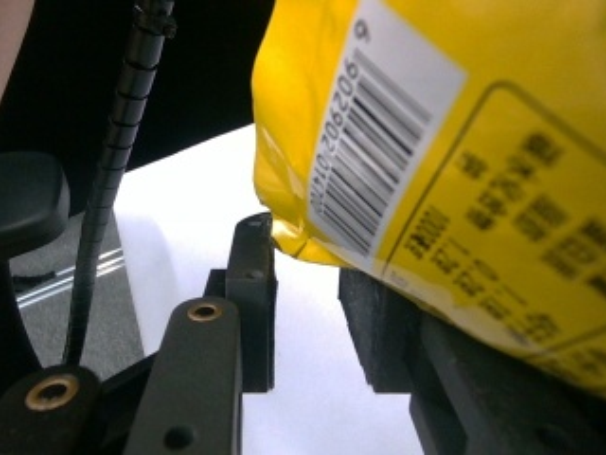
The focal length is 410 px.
- From where the camera stands, is pixel (211, 266) or pixel (409, 342) closer?
(A) pixel (211, 266)
(B) pixel (409, 342)
- B
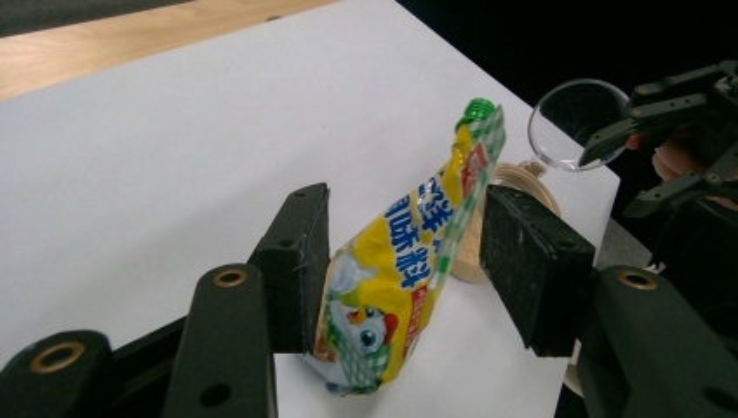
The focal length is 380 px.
- From where the camera stands, is pixel (455, 98) or pixel (420, 258) closer?
(A) pixel (420, 258)
(B) pixel (455, 98)
- A
